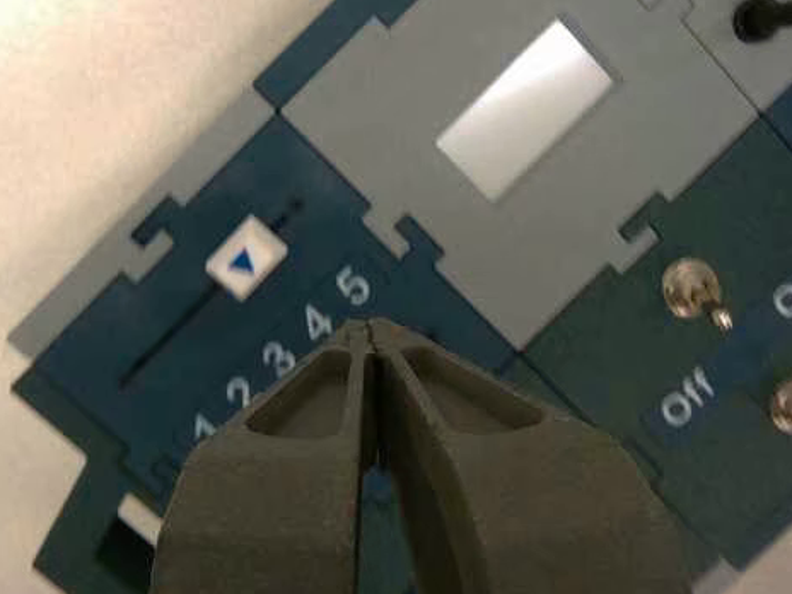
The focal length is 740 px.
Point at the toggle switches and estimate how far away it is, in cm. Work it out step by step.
Location: (692, 296)
Opposite edges: (667, 306), (721, 288)
Apparent size = √((721 − 667)² + (306 − 288)²) = 57 px
Actual size ≈ 1.6 cm
Distance = focal length × actual size / apparent size = 740 × 1.6 / 57 = 20.8 cm
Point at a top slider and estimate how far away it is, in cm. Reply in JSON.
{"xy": [244, 262], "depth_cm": 20.4}
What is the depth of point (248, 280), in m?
0.205
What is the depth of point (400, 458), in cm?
11.8
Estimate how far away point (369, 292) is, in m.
0.212
